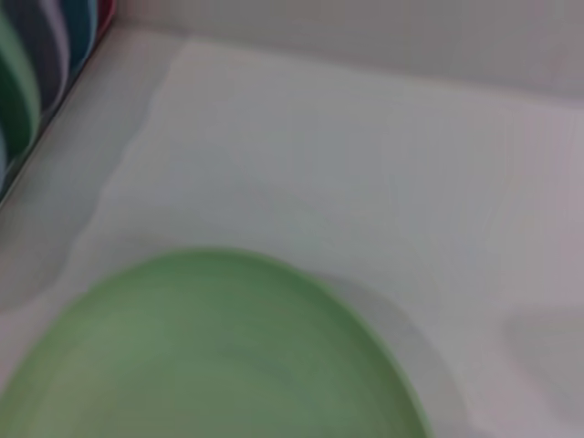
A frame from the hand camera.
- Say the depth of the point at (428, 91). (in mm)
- 381 mm
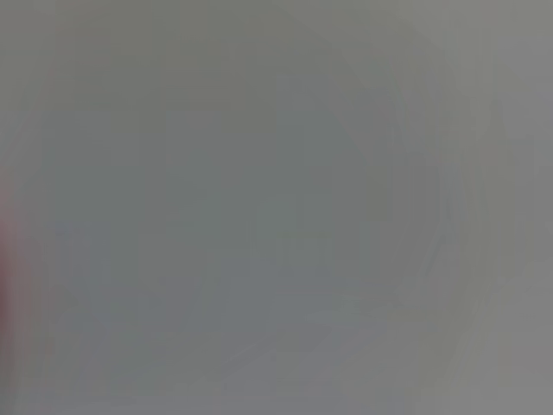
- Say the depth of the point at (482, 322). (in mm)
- 317 mm
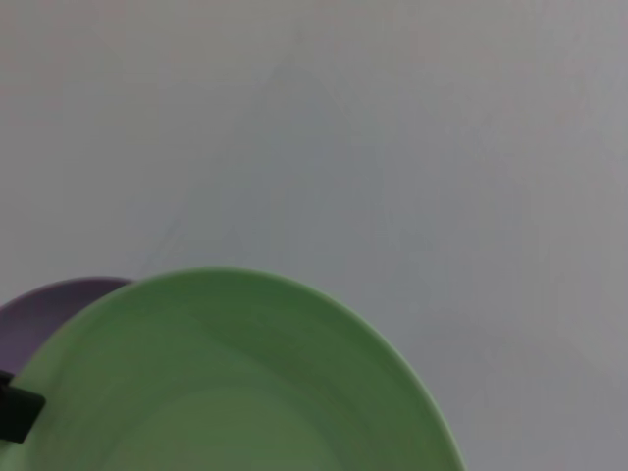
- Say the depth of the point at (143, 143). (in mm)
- 649 mm
